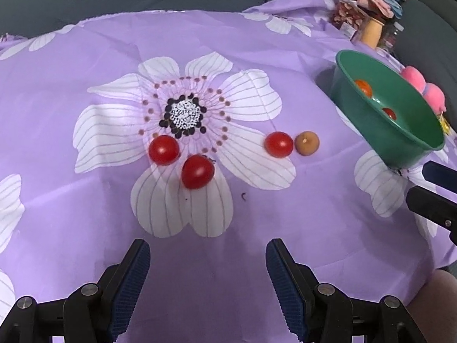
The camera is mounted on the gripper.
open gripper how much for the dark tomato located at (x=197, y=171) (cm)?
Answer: 3.0 centimeters
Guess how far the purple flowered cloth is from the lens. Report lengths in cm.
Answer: 17.9 centimeters
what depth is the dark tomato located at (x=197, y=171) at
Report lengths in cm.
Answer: 19.5 centimeters
